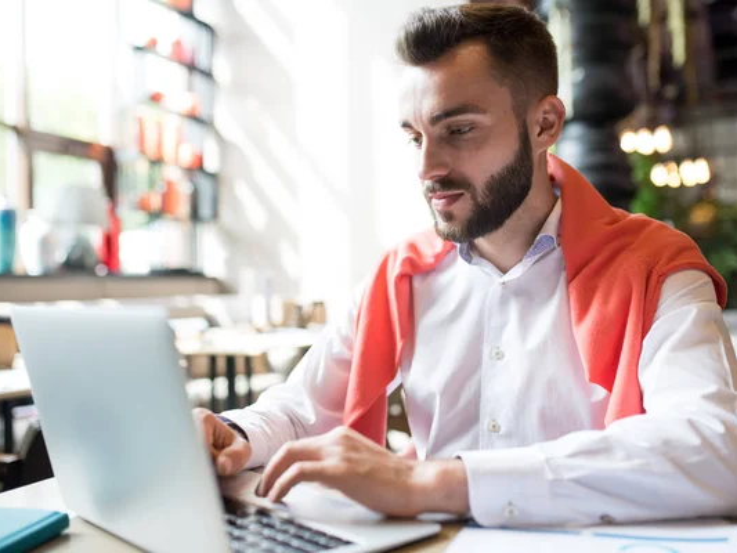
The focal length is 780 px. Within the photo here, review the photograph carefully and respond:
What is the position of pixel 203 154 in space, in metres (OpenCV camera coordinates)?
(-1.58, -1.17, 7.43)

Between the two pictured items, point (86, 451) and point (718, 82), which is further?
point (718, 82)

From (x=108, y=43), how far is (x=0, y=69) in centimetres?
108

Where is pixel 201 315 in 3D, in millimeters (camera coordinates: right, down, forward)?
(-1340, 316, 6207)

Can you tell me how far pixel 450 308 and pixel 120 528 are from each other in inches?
26.5

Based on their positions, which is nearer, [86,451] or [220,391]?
[86,451]

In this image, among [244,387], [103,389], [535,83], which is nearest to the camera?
[103,389]

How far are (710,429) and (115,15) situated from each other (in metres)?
6.23

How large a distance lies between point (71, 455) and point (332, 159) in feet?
21.0

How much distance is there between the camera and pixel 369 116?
22.6 feet

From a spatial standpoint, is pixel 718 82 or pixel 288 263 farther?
pixel 718 82

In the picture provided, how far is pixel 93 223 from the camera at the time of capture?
502 cm

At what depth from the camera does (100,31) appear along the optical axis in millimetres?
6030

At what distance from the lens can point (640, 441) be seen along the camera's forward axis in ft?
2.69

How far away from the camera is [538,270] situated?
1.23m

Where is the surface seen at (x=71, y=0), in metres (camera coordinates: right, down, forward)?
(-2.21, -2.05, 5.76)

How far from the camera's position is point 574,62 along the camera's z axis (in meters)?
2.88

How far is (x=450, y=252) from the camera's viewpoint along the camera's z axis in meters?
1.35

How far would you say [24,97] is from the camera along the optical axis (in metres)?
5.29

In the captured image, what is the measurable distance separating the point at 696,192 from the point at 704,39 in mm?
3406

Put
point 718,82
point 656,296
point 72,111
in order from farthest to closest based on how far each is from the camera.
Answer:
point 718,82 → point 72,111 → point 656,296

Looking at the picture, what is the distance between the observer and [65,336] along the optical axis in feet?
2.39

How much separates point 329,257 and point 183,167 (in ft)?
4.99
